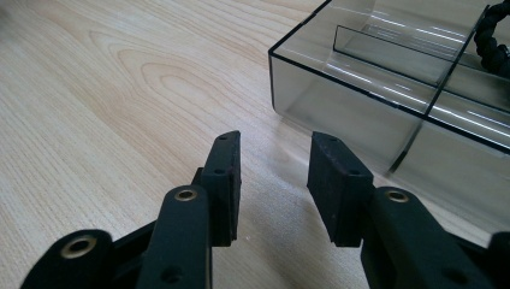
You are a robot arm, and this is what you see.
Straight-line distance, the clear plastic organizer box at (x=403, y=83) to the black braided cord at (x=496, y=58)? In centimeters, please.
4.3 cm
